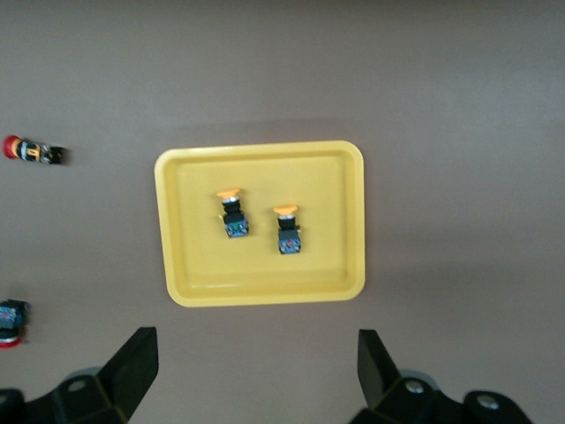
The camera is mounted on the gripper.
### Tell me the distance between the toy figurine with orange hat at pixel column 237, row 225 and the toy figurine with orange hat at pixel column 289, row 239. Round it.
3 inches.

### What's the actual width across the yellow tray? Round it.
13 inches.

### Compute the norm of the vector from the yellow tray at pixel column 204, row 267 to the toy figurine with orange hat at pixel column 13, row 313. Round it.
13 inches.

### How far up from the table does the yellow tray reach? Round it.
1 inch.

